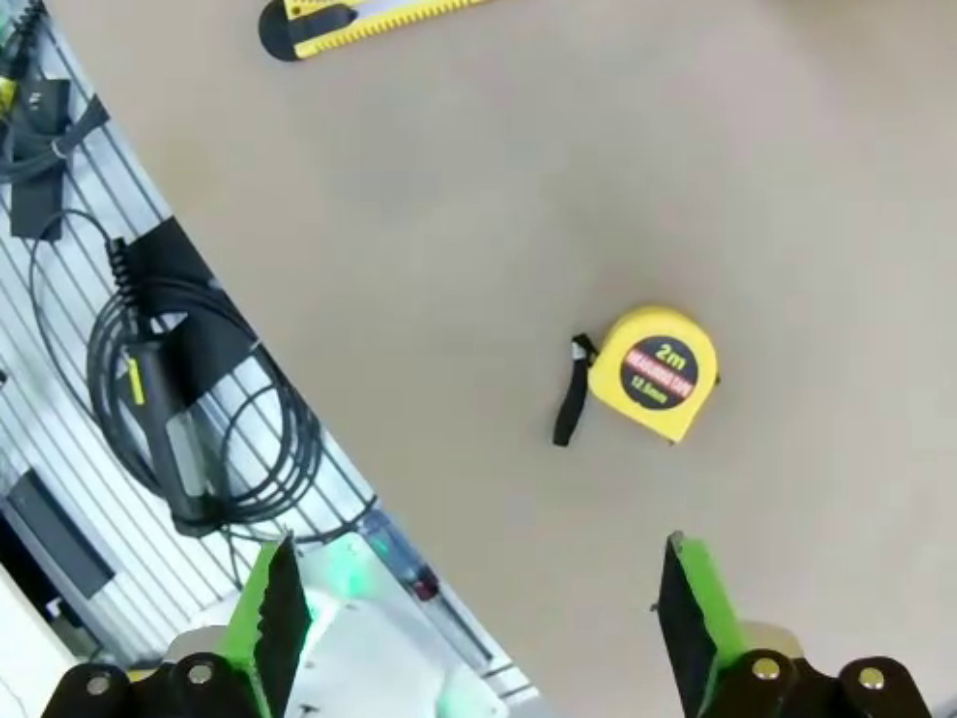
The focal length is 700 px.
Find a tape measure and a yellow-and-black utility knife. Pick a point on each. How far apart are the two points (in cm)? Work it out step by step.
Tape measure: at (652, 372), depth ~ 33.9 cm
Yellow-and-black utility knife: at (300, 29), depth ~ 33.4 cm
Offset across the image ~ 25.2 cm
Depth offset = 33.9 - 33.4 = 0.5 cm
Distance = sqrt(offset across the image**2 + depth offset**2) = sqrt(25.2**2 + 0.5**2) = 25.2 cm
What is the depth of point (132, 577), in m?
0.658
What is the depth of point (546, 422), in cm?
37.8
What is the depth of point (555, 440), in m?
0.372
